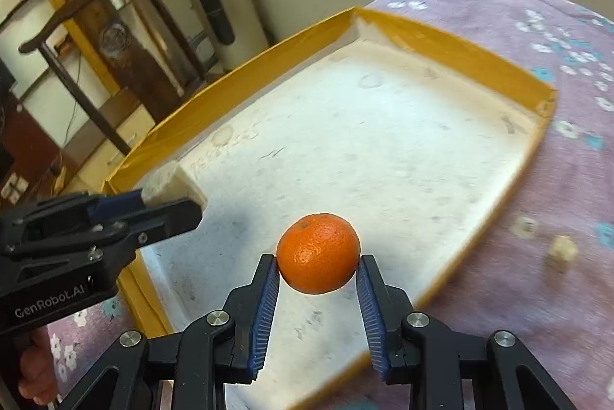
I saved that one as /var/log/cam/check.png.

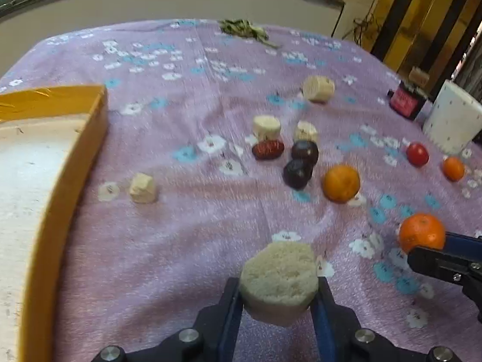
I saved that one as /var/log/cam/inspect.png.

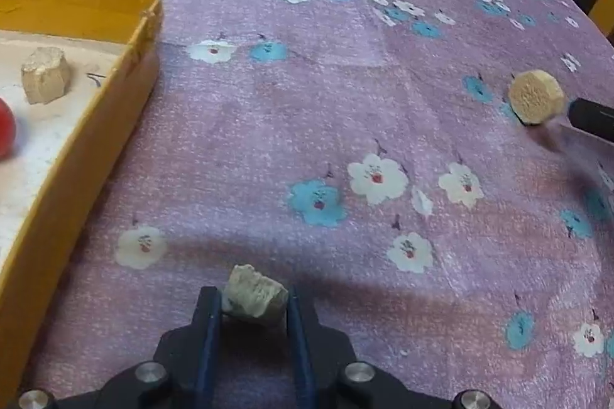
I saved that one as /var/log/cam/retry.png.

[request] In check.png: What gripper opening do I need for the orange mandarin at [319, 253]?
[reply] I'd estimate 33 mm.
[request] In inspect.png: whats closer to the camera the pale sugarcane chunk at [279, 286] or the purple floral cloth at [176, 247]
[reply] The pale sugarcane chunk sits closer.
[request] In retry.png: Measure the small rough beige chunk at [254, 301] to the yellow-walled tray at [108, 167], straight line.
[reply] I'd say 75 mm.
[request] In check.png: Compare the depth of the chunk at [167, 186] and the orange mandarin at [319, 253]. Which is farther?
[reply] The chunk is further away.
